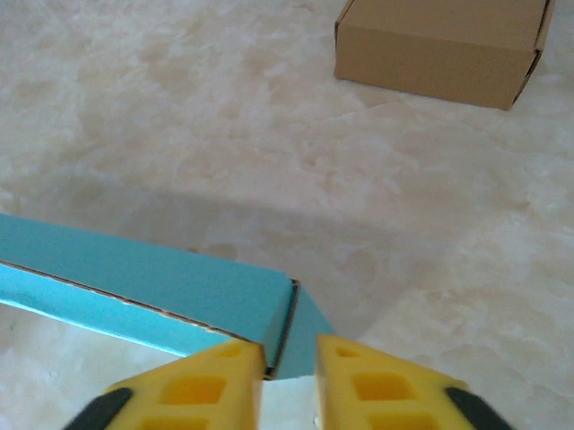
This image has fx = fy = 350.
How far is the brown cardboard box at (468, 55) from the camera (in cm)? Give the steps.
Actual span: about 15.0 cm
Edges: (336, 55), (540, 55)
Apparent span = 540 - 336 = 204 px
Depth = focal length * actual span / apparent span = 350 * 15.0 / 204 = 25.7 cm
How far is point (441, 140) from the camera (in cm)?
27.7
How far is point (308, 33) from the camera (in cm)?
37.0
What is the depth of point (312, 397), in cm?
20.4
